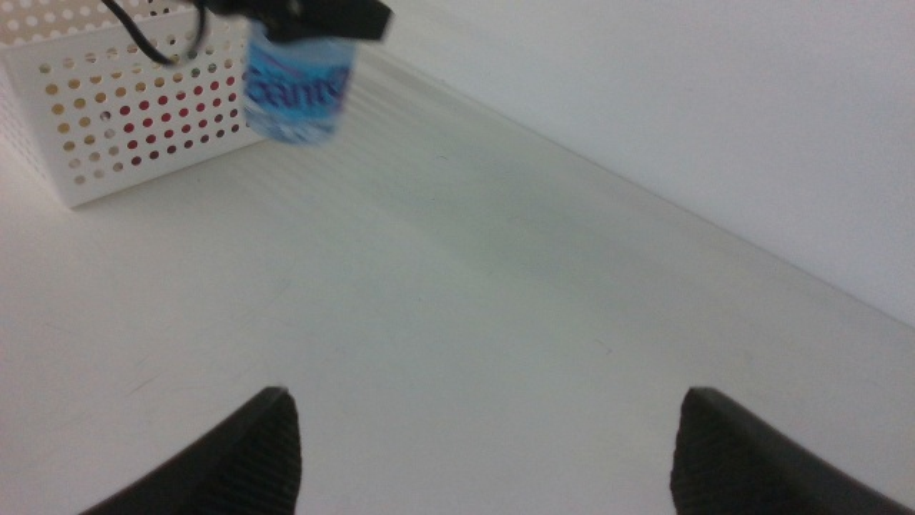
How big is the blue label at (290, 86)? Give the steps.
True span ≈ 5.8 cm
Edge pixels: (247, 77), (344, 98)
Span in pixels = √((344 − 247)² + (98 − 77)²) = 99 px
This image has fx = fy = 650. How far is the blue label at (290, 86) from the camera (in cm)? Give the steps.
Depth = focal length × true span ÷ span in pixels = 650 × 5.8 ÷ 99 = 38.1 cm
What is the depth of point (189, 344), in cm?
46.3
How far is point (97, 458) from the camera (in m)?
0.39
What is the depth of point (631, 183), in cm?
66.5
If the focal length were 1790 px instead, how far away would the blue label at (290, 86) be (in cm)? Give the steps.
Depth = focal length × true span ÷ span in pixels = 1790 × 5.8 ÷ 99 = 104.9 cm
